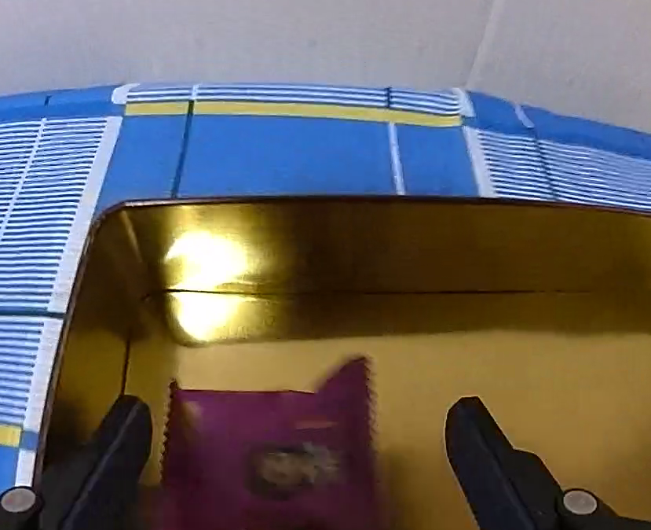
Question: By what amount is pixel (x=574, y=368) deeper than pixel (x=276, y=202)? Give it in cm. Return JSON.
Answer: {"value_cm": 3.1}

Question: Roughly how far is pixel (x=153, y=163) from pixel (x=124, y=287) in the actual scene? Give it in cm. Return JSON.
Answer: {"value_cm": 7.7}

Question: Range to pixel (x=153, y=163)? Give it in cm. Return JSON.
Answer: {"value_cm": 19.9}

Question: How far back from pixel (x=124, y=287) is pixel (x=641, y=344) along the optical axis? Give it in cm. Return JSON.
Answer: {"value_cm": 2.7}

